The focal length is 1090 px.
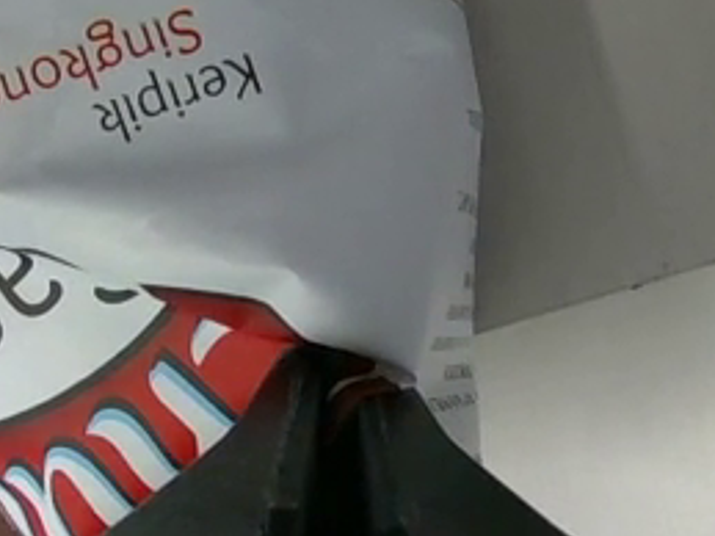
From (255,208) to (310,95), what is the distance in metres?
0.02

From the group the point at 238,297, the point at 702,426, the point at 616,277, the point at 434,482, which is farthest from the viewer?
the point at 702,426

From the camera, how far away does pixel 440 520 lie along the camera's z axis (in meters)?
0.09

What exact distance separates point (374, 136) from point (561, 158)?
5.5 cm

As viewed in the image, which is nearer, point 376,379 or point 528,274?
point 376,379

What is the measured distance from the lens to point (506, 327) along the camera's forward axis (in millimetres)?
203

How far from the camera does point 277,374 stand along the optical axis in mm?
134

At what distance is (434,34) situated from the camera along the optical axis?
15.1 centimetres

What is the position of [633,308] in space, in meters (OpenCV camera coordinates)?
(0.047, 0.007, 0.183)

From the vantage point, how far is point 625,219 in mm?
182

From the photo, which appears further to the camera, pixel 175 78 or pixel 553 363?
pixel 553 363

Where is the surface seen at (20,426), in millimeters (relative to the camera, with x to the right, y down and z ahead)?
(-49, 23, 157)

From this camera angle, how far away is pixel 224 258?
0.14 m

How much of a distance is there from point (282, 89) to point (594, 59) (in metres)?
0.06

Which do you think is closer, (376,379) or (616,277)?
(376,379)

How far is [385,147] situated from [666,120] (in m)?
0.06

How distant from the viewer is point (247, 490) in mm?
97

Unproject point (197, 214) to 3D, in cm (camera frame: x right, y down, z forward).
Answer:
(-2.1, -0.7, 13.8)

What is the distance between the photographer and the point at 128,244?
14.0 cm

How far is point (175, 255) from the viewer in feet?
0.45

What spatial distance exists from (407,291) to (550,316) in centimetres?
6.4

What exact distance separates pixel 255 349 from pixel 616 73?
0.08 m

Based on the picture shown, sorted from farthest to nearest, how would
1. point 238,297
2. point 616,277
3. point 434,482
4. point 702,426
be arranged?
point 702,426 → point 616,277 → point 238,297 → point 434,482
